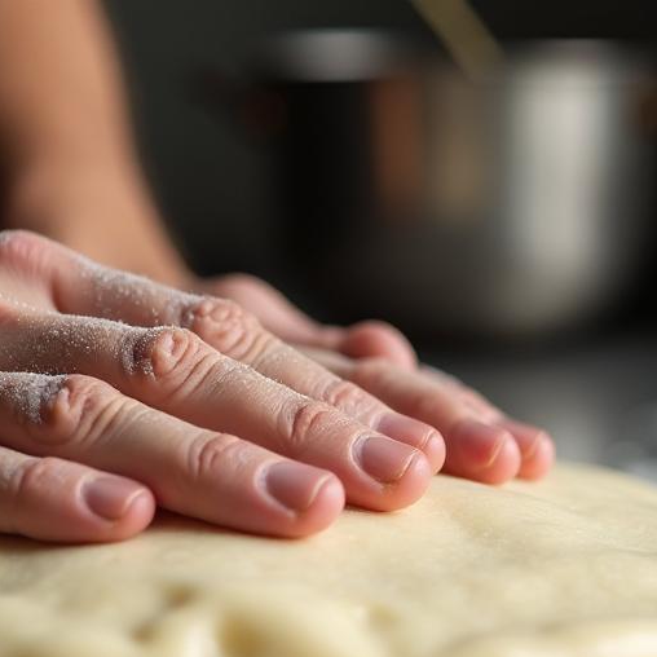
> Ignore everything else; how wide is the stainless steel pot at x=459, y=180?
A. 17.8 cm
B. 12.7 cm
A
